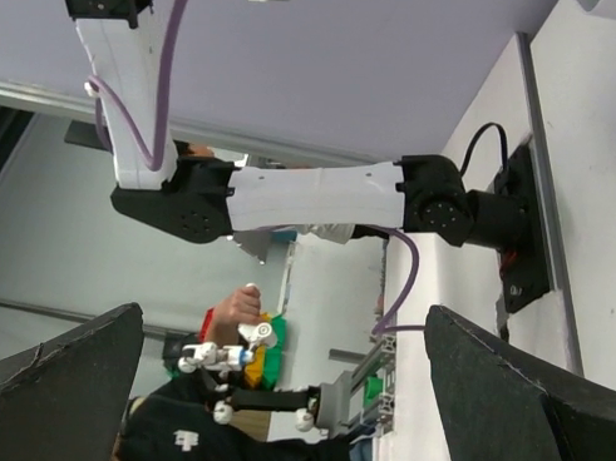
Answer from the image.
depth from camera for pixel column 509, row 69
Answer in m. No need to be exact.
0.7 meters
For this image, determine the depth of pixel column 40, row 177. Answer in m. No need to be exact.
3.1 meters
Let me know whether pixel column 280, row 217 is farther from the camera than 1 meter.
No
Depth difference? pixel column 360, row 302 vs. pixel column 596, row 244. Answer in m. No need to be exact.
2.2 meters
In three-dimensional space, how far apart are pixel column 196, row 292 and pixel column 40, row 177? Answer in m. No need to be exact.
1.3 meters
distance from camera to pixel column 58, row 308? Answer in m. No need to be exact.
2.7 meters
What is the true 3D distance from pixel column 280, row 217 to pixel column 596, row 244? Answer in m. No need to be exact.
0.3 meters
